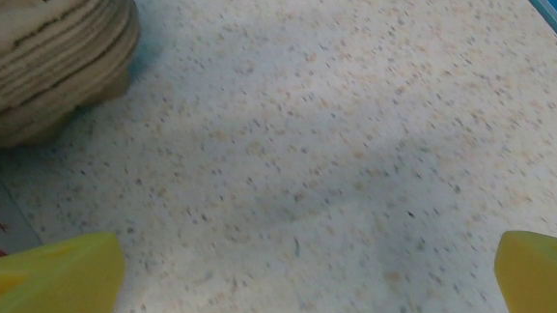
Seen from my wrist camera, is the brown moulded-pulp cup carrier seen at (64, 8) above or below my line, and how far?
[A] up by 5 centimetres
[B] down by 5 centimetres
Answer: A
is the brown moulded-pulp cup carrier seen at (64, 8) on the gripper's right side
[A] No
[B] Yes
Answer: A
From the tips of the fingers, how far forward along the approach axis is the brown moulded-pulp cup carrier seen at (64, 8)?
[A] 7 centimetres
[B] 11 centimetres
Answer: A
